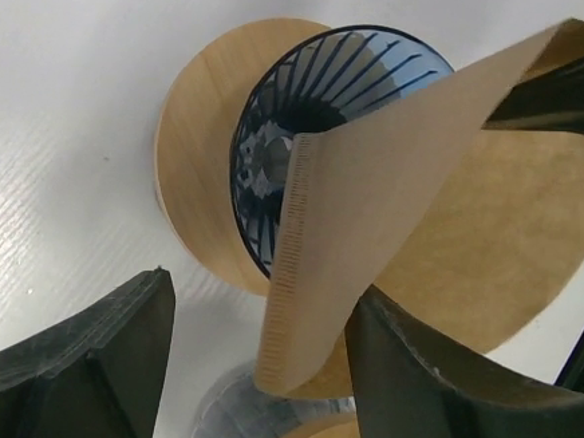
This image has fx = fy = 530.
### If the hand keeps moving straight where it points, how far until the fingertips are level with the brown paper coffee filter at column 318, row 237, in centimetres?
1.8 centimeters

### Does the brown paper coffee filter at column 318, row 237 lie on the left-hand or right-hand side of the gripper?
right

